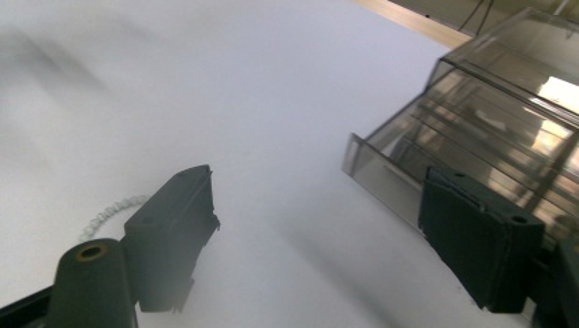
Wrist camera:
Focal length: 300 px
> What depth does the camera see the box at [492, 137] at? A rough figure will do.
171 millimeters
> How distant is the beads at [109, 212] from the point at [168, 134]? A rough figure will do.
81 millimeters
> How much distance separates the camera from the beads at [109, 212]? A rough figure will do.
212 millimeters
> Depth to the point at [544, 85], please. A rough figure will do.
160 millimeters
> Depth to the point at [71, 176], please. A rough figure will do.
229 millimeters
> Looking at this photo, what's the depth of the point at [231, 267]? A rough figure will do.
192 millimeters
